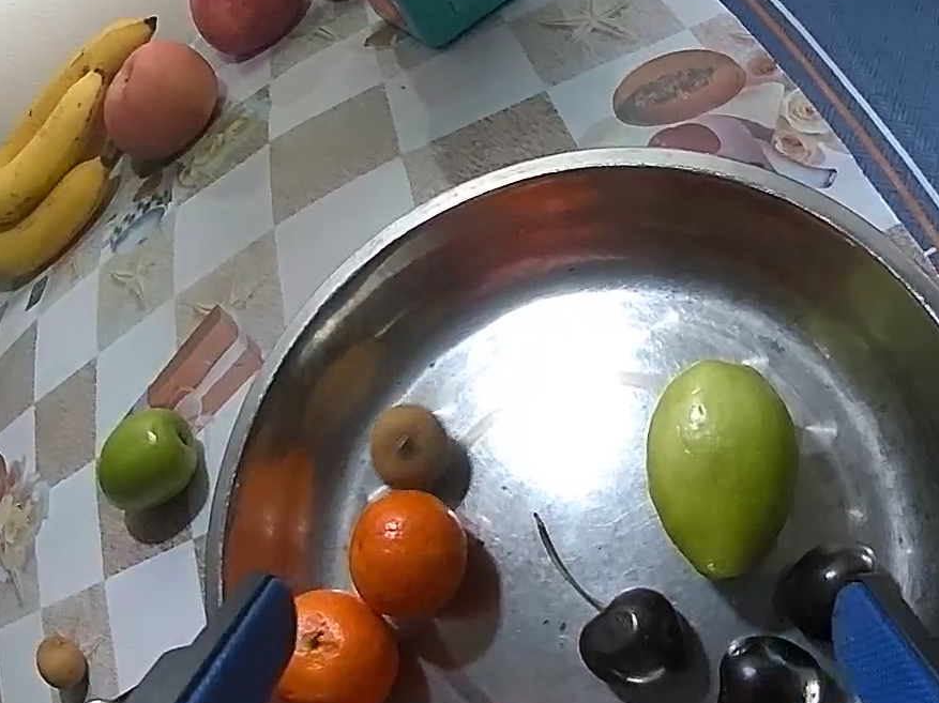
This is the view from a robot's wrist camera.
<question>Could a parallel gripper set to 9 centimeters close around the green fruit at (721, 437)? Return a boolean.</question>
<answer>true</answer>
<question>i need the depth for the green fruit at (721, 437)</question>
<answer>It's 15.0 centimeters away.</answer>
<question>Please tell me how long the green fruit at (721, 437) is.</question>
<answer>It comes to about 5.2 centimeters.</answer>
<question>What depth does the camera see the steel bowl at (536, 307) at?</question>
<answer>It's roughly 21.5 centimeters from the lens.</answer>
